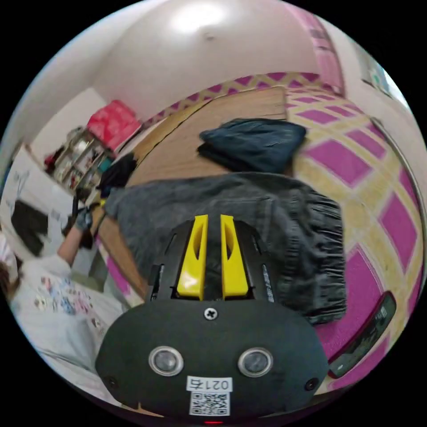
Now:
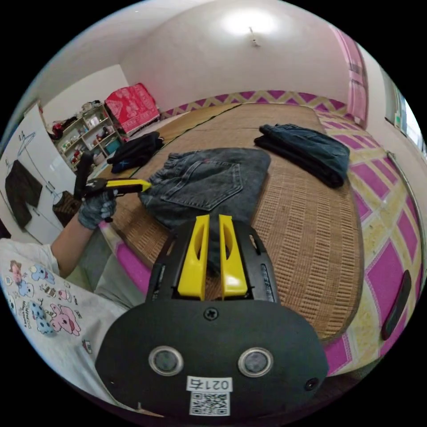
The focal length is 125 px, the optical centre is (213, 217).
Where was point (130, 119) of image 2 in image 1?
[115, 137]
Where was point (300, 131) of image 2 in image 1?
[242, 125]
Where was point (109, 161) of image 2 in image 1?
[97, 188]
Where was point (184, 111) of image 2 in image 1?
[162, 118]
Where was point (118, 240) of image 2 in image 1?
[107, 256]
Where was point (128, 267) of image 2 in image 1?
[113, 275]
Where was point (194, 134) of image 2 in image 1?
[159, 150]
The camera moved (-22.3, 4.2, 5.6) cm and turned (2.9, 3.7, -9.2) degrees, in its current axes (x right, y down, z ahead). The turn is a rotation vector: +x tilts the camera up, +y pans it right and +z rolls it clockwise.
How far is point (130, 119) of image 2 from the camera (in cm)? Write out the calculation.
Same point in image 1: (115, 137)
Lens distortion: too large to triangulate
Estimated depth: about 164.5 cm
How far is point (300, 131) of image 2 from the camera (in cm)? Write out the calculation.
Same point in image 1: (242, 125)
Lens distortion: too large to triangulate
Estimated depth: about 37.0 cm
